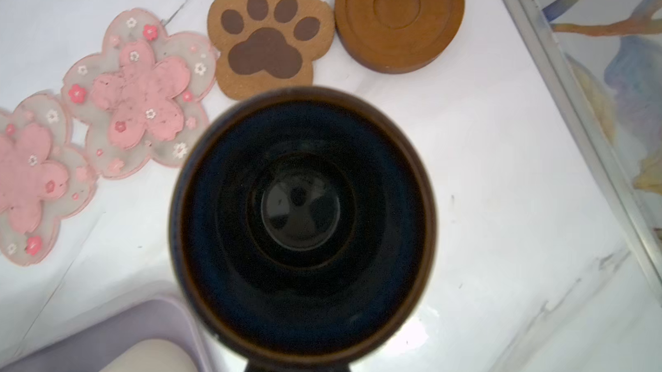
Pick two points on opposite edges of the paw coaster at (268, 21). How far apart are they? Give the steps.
Physical size: about 11.4 cm
Edge pixels: (210, 38), (333, 16)
Size in pixels = sqrt((333 - 210)^2 + (38 - 16)^2) = 125 px
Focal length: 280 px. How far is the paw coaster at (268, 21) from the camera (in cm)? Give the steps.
Depth = focal length * physical size / size in pixels = 280 * 11.4 / 125 = 25.5 cm
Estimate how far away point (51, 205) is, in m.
0.266
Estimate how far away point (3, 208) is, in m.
0.271
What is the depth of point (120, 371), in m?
0.195
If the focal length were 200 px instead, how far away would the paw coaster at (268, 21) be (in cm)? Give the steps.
Depth = focal length * physical size / size in pixels = 200 * 11.4 / 125 = 18.2 cm
